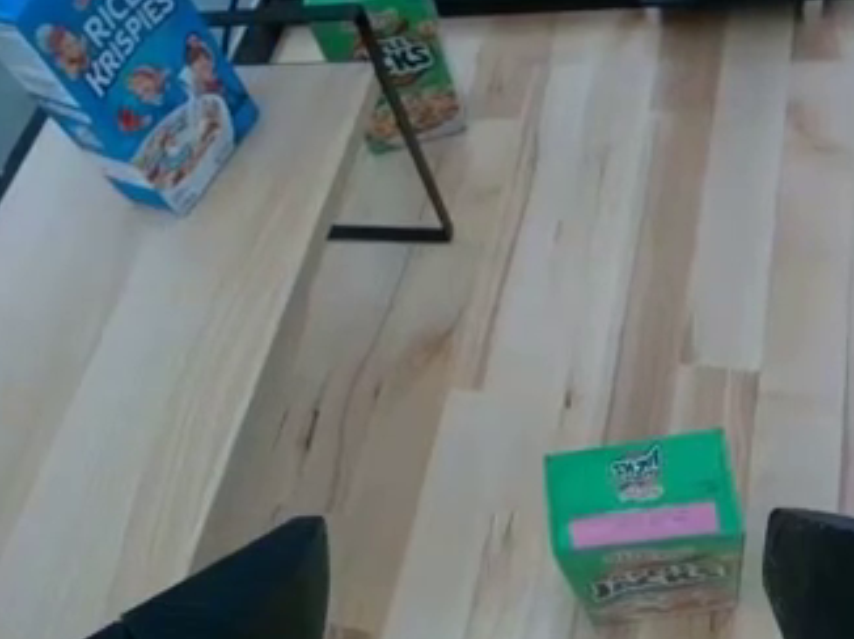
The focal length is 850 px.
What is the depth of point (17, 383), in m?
0.39
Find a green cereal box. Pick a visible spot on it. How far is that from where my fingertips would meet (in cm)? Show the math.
Where the fingertips would meet: pixel (544, 554), depth ≈ 11.0 cm
Green cereal box: pixel (643, 498), depth ≈ 32.3 cm
Forward = object depth - fingertip depth = 32.3 - 11.0 = 21.3 cm
Right of the fingertips ≈ 5.7 cm
Down from the fingertips ≈ 1.6 cm
Straight-line distance = √(forward² + right² + down²) = √(21.3² + 5.7² + 1.6²) = 22.1 cm
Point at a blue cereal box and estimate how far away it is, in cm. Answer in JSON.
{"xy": [72, 1], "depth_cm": 33.1}
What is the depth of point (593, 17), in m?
0.63
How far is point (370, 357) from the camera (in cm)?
53.7
